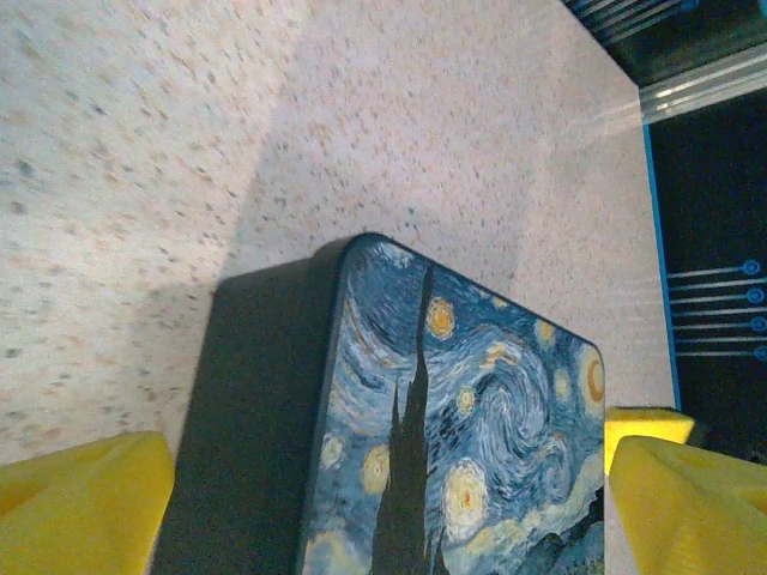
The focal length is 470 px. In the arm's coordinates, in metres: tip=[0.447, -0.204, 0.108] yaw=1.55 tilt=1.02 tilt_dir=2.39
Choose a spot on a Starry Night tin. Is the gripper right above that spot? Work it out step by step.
Starry Night tin: pixel (392, 422)
Spot straight below the gripper: (327, 449)
Offset right in the image: about 0.021 m
Offset up in the image: about 0.005 m
Image right, in the arm's axes = (cos(yaw), sin(yaw)) = (cos(1.55), sin(1.55)) = (0.021, 1.000)
Image up, in the arm's axes = (-sin(yaw), cos(yaw)) = (-1.000, 0.021)
Move = offset right * image right + offset up * image up = 0.021 * (0.021, 1.000) + 0.005 * (-1.000, 0.021) = (-0.005, 0.021) m
New position = tip + move = (0.447, -0.204) + (-0.005, 0.021) = (0.442, -0.183) m
Distance to move = sqrt((-0.005)^2 + 0.021^2) = 0.022 m
Lined up (within 0.02 m)? 0.022 >= 0.02, so no
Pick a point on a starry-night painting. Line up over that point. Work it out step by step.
Starry-night painting: pixel (461, 460)
Spot straight below the gripper: (327, 449)
Offset right in the image: about 0.051 m
Offset up in the image: about -0.008 m
Image right, in the arm's axes = (cos(yaw), sin(yaw)) = (cos(1.55), sin(1.55)) = (0.021, 1.000)
Image up, in the arm's axes = (-sin(yaw), cos(yaw)) = (-1.000, 0.021)
Move = offset right * image right + offset up * image up = 0.051 * (0.021, 1.000) + (-0.008) * (-1.000, 0.021) = (0.009, 0.051) m
New position = tip + move = (0.447, -0.204) + (0.009, 0.051) = (0.456, -0.153) m
Distance to move = sqrt(0.009^2 + 0.051^2) = 0.052 m
Already lined up (within 0.02 m)? 0.052 >= 0.02, so no
